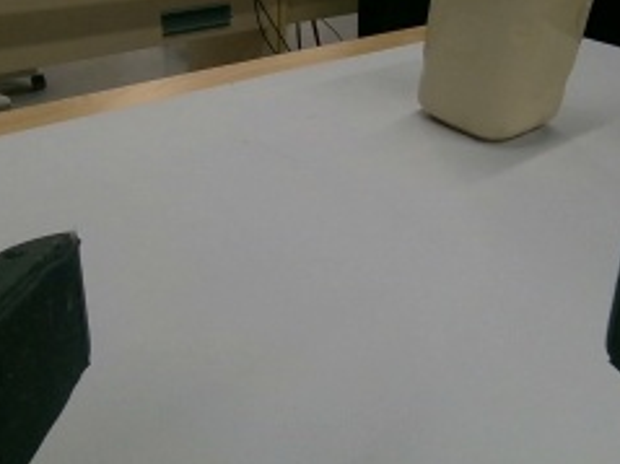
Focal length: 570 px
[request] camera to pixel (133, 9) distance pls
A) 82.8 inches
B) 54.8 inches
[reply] B) 54.8 inches
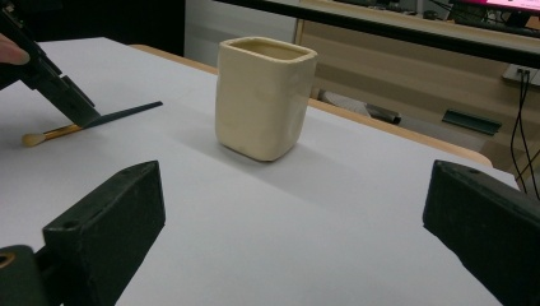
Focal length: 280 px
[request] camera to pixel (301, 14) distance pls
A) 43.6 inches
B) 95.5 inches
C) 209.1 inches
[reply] A) 43.6 inches
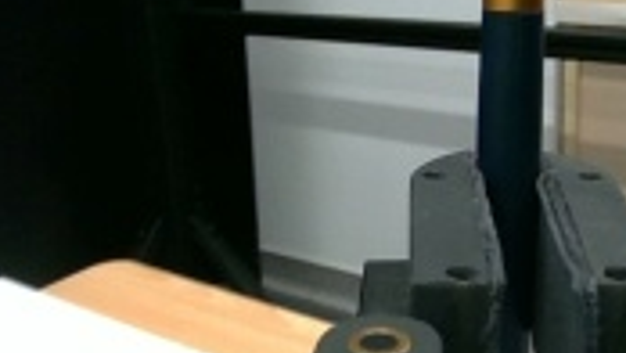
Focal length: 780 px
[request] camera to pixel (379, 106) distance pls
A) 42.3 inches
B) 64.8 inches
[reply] B) 64.8 inches
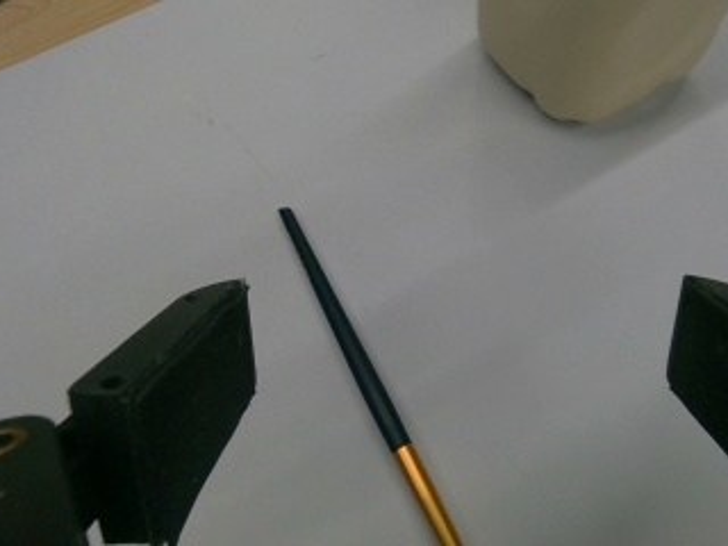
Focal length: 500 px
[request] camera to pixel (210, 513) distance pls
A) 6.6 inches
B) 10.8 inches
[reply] A) 6.6 inches
